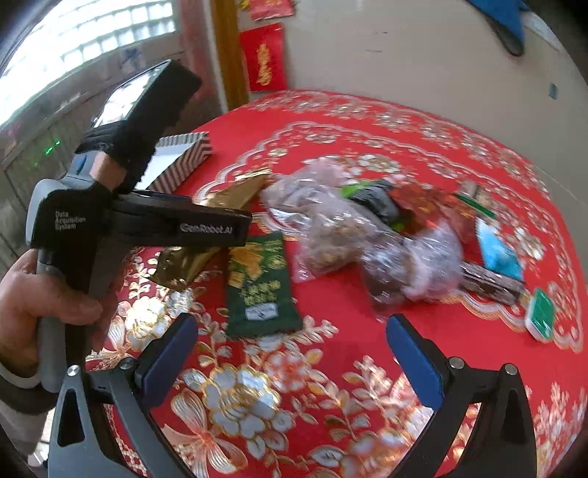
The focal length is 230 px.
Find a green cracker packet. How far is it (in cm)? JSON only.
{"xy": [260, 304], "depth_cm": 15.3}
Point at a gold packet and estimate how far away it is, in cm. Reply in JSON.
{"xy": [180, 266], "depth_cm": 15.3}
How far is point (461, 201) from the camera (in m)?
0.196
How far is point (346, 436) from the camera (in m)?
0.101
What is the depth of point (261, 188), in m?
0.248
